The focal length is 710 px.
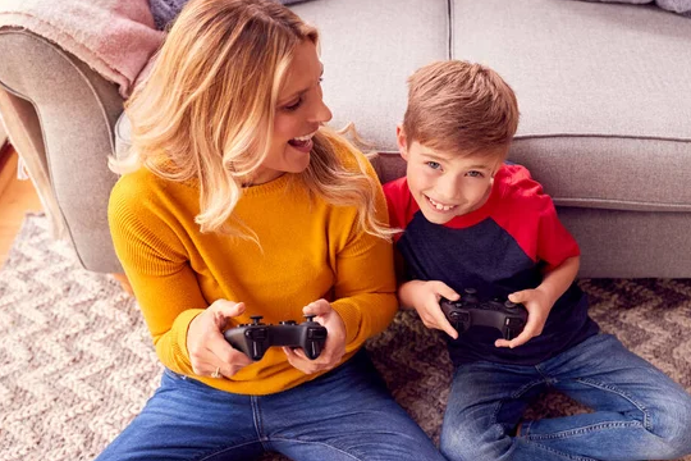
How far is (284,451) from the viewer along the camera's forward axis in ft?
3.53

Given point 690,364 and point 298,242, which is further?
point 690,364

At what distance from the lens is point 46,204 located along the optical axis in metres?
1.33

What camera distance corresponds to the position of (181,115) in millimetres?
846

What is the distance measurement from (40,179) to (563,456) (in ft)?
3.29

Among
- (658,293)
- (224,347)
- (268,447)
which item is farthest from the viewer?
(658,293)

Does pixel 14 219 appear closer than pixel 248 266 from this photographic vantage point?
No

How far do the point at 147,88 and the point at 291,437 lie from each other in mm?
535

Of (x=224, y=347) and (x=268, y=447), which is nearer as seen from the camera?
(x=224, y=347)

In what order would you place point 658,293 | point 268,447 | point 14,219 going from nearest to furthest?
point 268,447
point 658,293
point 14,219

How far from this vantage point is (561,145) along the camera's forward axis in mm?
1106

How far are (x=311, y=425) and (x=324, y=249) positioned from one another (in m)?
0.27

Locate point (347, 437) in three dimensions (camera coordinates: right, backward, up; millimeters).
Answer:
(3, -1025, -299)

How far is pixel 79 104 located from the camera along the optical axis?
1164mm

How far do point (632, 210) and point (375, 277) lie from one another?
0.48 m

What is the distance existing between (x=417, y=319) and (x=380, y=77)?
0.47 metres

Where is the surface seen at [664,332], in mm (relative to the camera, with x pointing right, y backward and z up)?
(593, -1304, -189)

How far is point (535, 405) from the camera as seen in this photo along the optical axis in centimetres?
120

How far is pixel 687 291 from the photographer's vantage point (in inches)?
54.1

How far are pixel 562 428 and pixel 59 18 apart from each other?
3.25 feet

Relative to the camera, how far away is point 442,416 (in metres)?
1.20

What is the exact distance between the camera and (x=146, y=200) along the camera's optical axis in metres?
0.92

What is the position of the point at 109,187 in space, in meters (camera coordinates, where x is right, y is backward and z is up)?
(-0.41, -1.23, 0.07)
